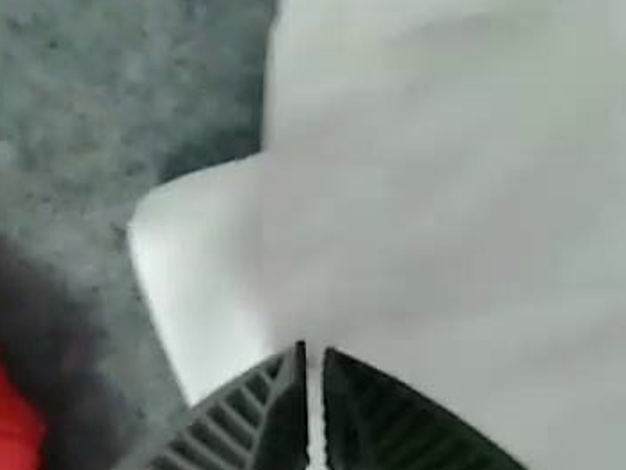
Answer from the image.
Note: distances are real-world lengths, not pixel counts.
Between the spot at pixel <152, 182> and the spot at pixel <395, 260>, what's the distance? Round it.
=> About 5 cm
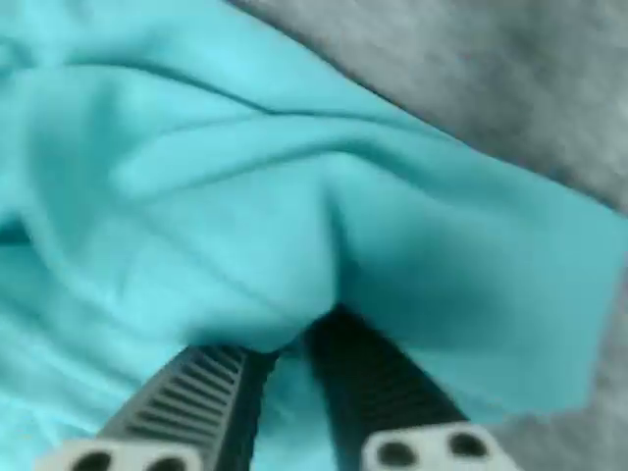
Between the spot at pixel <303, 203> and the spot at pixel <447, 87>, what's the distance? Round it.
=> About 5 cm
